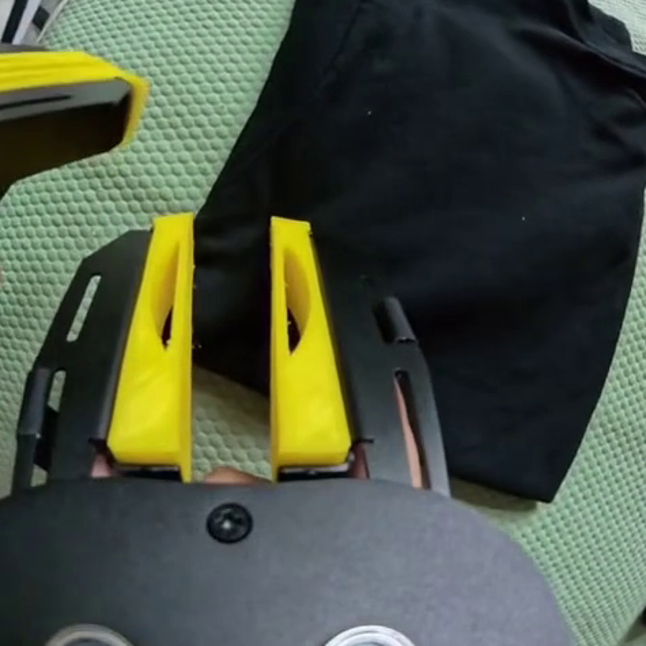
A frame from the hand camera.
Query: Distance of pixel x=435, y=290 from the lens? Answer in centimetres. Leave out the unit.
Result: 17.4
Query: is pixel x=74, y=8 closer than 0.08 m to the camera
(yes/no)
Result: no
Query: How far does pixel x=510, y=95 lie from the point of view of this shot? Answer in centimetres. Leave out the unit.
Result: 17.6
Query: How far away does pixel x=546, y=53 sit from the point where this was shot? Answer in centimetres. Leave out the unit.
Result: 18.0
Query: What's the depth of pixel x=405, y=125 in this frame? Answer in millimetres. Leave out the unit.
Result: 167
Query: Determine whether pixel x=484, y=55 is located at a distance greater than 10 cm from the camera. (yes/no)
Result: yes
